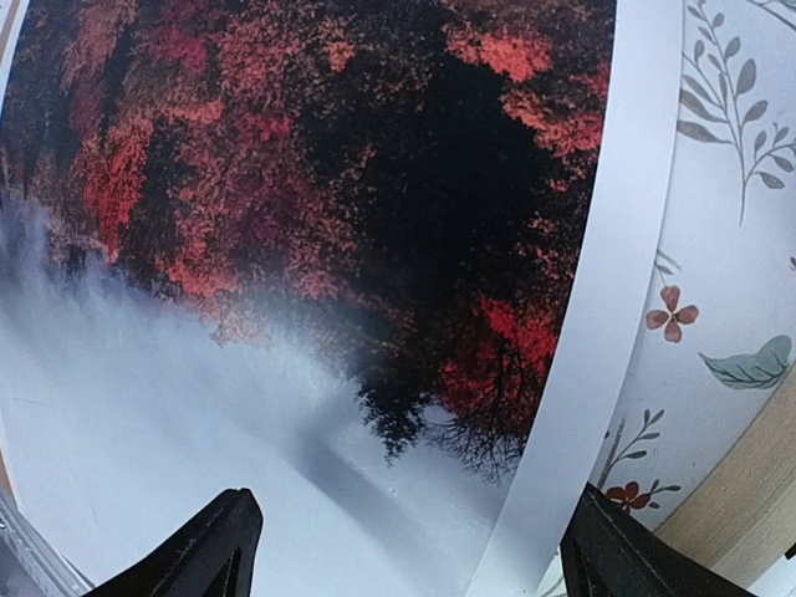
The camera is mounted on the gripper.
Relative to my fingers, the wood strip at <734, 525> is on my right.
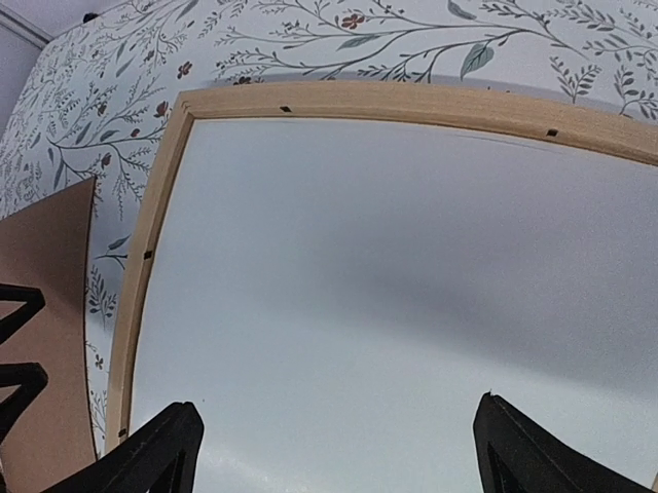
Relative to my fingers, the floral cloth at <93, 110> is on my left.
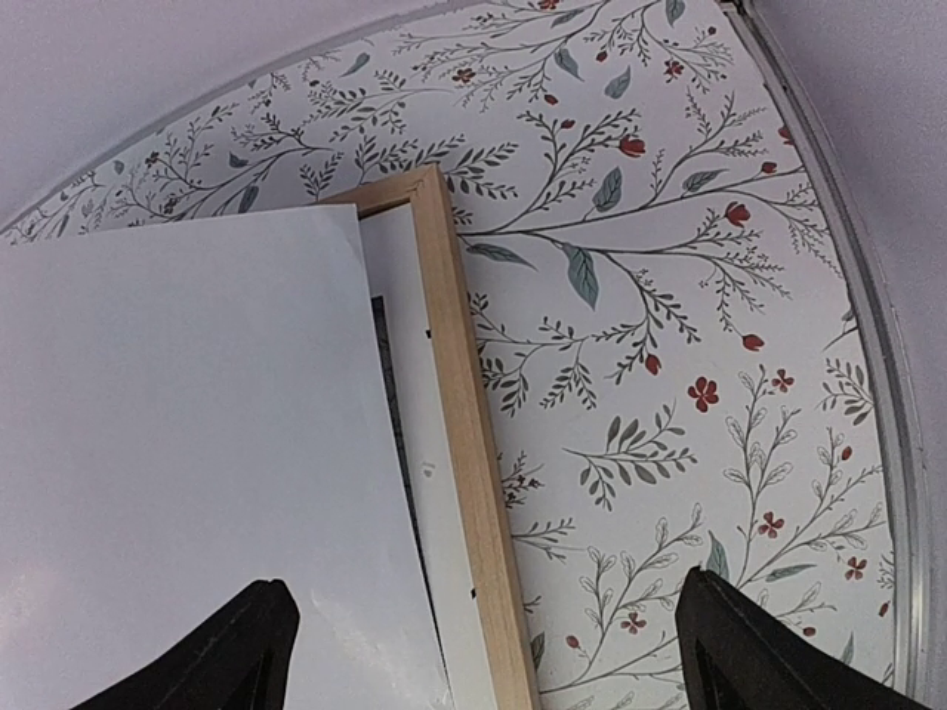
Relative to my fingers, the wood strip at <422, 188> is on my left.
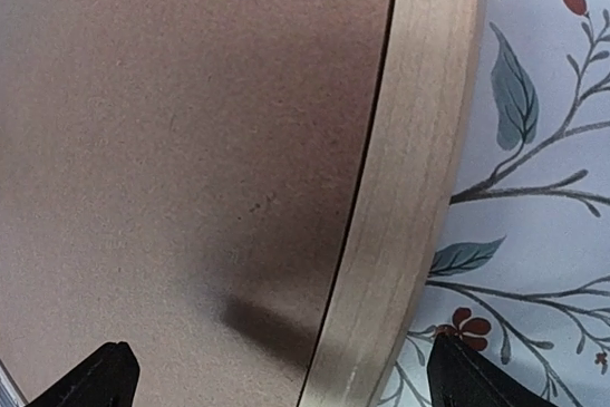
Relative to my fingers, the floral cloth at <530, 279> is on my right.
